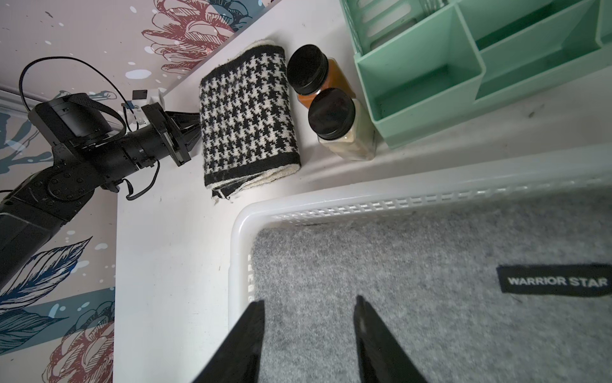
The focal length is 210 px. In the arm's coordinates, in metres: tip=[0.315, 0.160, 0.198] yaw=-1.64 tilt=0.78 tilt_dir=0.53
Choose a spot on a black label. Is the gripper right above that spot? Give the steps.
Black label: at (538, 280)
Spot straight below the gripper: (365, 272)
Offset right in the image ≈ 0.106 m
Offset up in the image ≈ 0.005 m (measured in the arm's xy plane; from this camera angle, the point appears below the landing spot)
Image right, in the arm's axes = (cos(yaw), sin(yaw)) = (cos(-1.64), sin(-1.64)) = (-0.069, -0.998)
Image up, in the arm's axes = (-sin(yaw), cos(yaw)) = (0.998, -0.069)
Move = offset right * image right + offset up * image up = 0.106 * (-0.069, -0.998) + 0.005 * (0.998, -0.069) = (-0.002, -0.106) m
New position = tip + move = (0.315, 0.160) + (-0.002, -0.106) = (0.313, 0.054) m
Distance to move = sqrt((-0.002)^2 + (-0.106)^2) = 0.106 m
Lined up (within 0.02 m)? 0.106 >= 0.02, so no
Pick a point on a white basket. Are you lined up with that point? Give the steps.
White basket: at (457, 182)
Spot straight below the gripper: (365, 272)
Offset right in the image ≈ 0.068 m
Offset up in the image ≈ 0.062 m
Image right, in the arm's axes = (cos(yaw), sin(yaw)) = (cos(-1.64), sin(-1.64)) = (-0.069, -0.998)
Image up, in the arm's axes = (-sin(yaw), cos(yaw)) = (0.998, -0.069)
Move = offset right * image right + offset up * image up = 0.068 * (-0.069, -0.998) + 0.062 * (0.998, -0.069) = (0.057, -0.072) m
New position = tip + move = (0.315, 0.160) + (0.057, -0.072) = (0.372, 0.088) m
Distance to move = sqrt(0.057^2 + (-0.072)^2) = 0.092 m
Lined up (within 0.02 m)? 0.092 >= 0.02, so no
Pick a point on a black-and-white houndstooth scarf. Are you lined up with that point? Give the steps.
Black-and-white houndstooth scarf: at (251, 154)
Spot straight below the gripper: (365, 272)
Offset right in the image ≈ -0.172 m
Offset up in the image ≈ 0.131 m
Image right, in the arm's axes = (cos(yaw), sin(yaw)) = (cos(-1.64), sin(-1.64)) = (-0.069, -0.998)
Image up, in the arm's axes = (-sin(yaw), cos(yaw)) = (0.998, -0.069)
Move = offset right * image right + offset up * image up = -0.172 * (-0.069, -0.998) + 0.131 * (0.998, -0.069) = (0.143, 0.163) m
New position = tip + move = (0.315, 0.160) + (0.143, 0.163) = (0.458, 0.323) m
Distance to move = sqrt(0.143^2 + 0.163^2) = 0.217 m
Lined up (within 0.02 m)? 0.217 >= 0.02, so no
